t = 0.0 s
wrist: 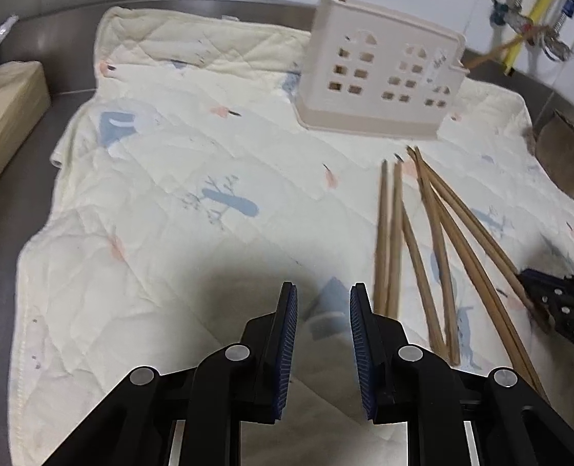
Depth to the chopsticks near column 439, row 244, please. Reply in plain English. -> Judging by eye, the chopsticks near column 439, row 244 are 24.2 cm from the camera.
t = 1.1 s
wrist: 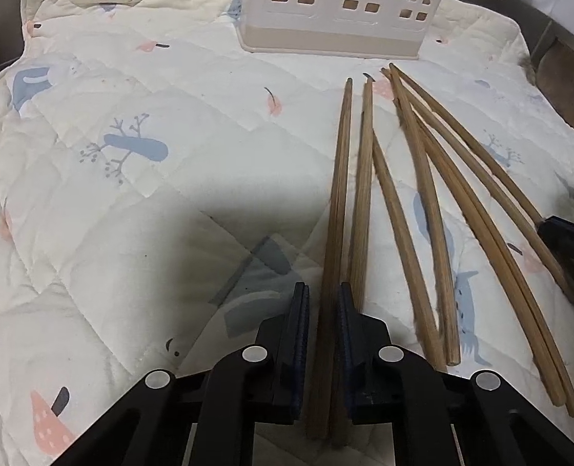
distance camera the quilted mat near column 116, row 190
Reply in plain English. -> From where the picture was taken, the quilted mat near column 116, row 190 is about 14.9 cm away.
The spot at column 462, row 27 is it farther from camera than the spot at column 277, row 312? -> yes
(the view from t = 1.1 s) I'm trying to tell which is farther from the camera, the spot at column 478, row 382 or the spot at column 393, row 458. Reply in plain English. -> Between the spot at column 478, row 382 and the spot at column 393, row 458, the more distant from the lens is the spot at column 393, row 458.
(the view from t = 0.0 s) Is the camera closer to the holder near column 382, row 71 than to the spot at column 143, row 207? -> no
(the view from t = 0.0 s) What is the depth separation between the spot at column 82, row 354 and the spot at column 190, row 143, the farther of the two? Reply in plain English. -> The extra depth of the spot at column 190, row 143 over the spot at column 82, row 354 is 13.1 cm.
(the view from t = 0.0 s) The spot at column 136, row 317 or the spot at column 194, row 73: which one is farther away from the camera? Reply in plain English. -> Comparing the spot at column 194, row 73 and the spot at column 136, row 317, the more distant object is the spot at column 194, row 73.
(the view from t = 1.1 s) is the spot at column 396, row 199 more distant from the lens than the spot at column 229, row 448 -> yes
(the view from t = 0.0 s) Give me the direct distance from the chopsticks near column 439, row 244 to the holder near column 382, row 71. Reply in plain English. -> The chopsticks near column 439, row 244 and the holder near column 382, row 71 are 18.3 cm apart.
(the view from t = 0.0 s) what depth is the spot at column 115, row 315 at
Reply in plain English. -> The z-distance from the camera to the spot at column 115, row 315 is 16.6 cm.
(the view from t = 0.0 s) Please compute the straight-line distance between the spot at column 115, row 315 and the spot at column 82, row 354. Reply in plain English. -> Between the spot at column 115, row 315 and the spot at column 82, row 354, the distance is 3.4 cm.
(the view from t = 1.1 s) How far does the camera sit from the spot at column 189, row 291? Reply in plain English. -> The spot at column 189, row 291 appears at a camera distance of 12.7 cm.
